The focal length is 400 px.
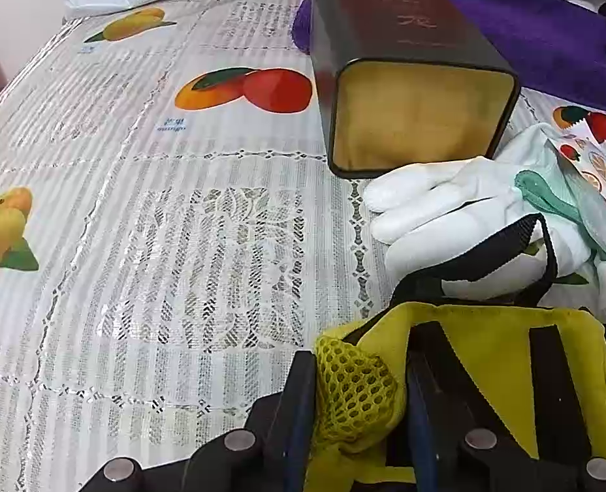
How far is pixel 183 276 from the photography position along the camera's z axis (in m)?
0.15

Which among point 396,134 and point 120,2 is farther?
point 120,2

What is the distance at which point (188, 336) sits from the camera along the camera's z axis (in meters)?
0.14

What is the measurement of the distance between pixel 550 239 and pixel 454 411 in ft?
0.30

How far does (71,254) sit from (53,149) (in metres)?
0.09

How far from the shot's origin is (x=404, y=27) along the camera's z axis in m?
0.15

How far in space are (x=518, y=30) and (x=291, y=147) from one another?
0.30 m

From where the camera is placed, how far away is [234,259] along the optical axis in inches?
6.12

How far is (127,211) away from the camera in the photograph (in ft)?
0.56

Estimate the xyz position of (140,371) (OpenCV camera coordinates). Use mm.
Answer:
(-57, 42, 127)

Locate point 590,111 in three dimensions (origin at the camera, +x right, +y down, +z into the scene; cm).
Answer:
(21.8, -10.9, 24.0)

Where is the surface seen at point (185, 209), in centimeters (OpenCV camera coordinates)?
(-5.2, -1.6, 17.1)

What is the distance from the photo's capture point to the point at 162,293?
14.6 cm

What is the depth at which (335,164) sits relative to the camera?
7.01 inches

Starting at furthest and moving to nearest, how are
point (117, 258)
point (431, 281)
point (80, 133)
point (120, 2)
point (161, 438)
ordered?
point (120, 2)
point (80, 133)
point (117, 258)
point (431, 281)
point (161, 438)

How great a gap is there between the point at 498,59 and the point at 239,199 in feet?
0.42

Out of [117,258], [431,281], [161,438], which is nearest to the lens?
[161,438]

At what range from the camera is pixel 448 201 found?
5.89 inches

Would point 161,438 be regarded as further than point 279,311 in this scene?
No

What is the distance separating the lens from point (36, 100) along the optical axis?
24.0 centimetres

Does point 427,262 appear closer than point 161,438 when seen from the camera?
No

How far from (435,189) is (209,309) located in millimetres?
100

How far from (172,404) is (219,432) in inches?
0.74
